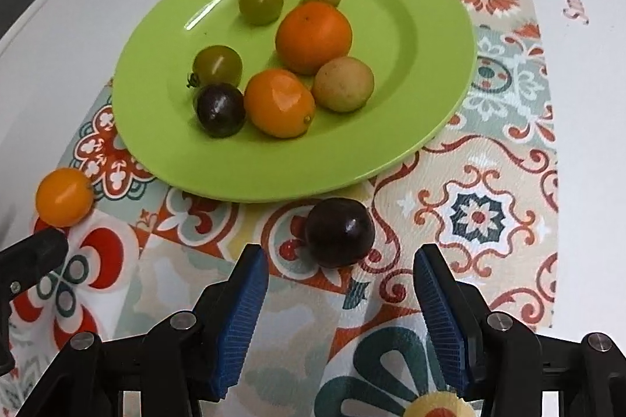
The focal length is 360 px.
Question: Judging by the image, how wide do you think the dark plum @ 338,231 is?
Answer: 2.8 centimeters

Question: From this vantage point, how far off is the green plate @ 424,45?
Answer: 19.4 centimeters

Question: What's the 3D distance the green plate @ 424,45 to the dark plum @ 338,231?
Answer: 11.9 centimeters

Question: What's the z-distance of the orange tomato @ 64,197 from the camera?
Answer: 14.7 centimeters

